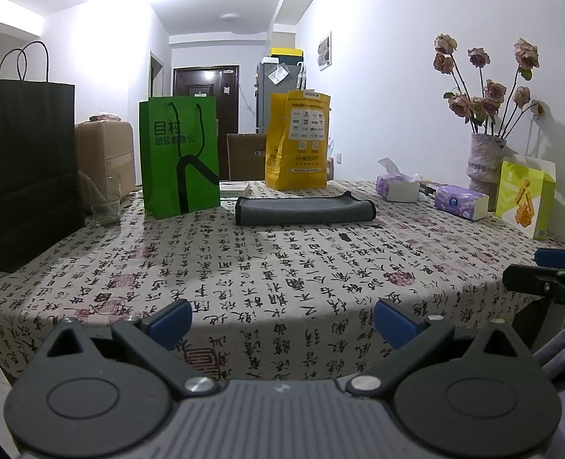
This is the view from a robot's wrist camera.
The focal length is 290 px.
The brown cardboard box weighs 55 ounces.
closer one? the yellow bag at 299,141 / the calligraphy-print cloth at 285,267 The calligraphy-print cloth is in front.
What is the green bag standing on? The green bag is standing on the table covered with a printed cloth.
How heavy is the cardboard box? The cardboard box weighs 55 ounces.
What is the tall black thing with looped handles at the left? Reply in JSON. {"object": "bag"}
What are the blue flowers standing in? A vase, but the flowers are dusky pink.
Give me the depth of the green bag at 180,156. 599 millimetres from the camera.
